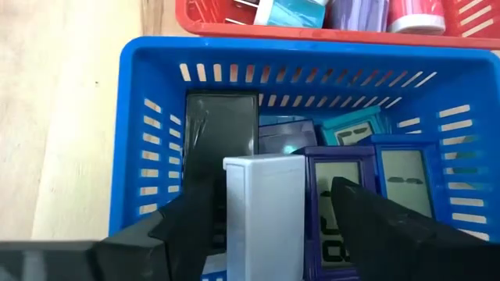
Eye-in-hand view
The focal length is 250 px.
The white block near (271, 243) appears at a camera distance of 9 cm.
